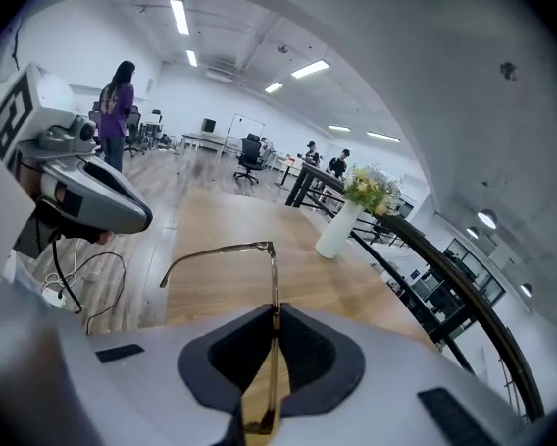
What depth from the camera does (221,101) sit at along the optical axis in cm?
435.1

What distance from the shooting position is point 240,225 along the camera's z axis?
20.09 inches

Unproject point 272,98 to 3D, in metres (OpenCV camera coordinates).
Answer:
(-0.236, -4.743, 4.750)

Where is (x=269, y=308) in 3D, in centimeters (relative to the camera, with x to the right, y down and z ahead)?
(-0.7, 6.2, 9.6)

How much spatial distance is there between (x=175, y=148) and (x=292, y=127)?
4.21 meters

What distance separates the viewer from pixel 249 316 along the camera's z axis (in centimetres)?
8.3

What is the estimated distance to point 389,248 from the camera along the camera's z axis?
3.64 metres

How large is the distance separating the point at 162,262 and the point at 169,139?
4533 mm

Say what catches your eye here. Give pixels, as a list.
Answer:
- glasses (228, 249)

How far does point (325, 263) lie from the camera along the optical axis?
51.4 cm

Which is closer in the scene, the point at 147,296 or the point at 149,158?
the point at 147,296

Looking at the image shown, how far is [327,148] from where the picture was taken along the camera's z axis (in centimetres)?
563.8

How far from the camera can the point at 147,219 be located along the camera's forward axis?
0.10m

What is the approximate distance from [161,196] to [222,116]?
456.2 cm

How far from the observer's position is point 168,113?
3.79 metres

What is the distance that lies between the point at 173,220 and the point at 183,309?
162.4 centimetres

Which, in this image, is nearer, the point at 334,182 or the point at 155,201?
the point at 334,182

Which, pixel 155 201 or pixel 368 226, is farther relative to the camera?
pixel 368 226
